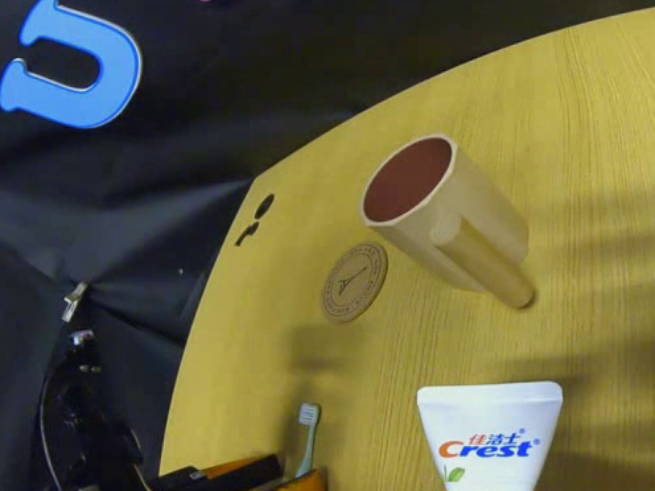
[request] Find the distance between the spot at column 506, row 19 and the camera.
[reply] Approximately 44.0 centimetres
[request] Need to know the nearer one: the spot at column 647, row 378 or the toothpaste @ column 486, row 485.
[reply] The toothpaste @ column 486, row 485
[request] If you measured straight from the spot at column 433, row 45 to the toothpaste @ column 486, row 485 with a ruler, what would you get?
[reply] Approximately 58.0 centimetres
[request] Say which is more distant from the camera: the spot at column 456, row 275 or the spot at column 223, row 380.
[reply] The spot at column 223, row 380
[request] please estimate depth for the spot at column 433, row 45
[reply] Approximately 51.7 centimetres
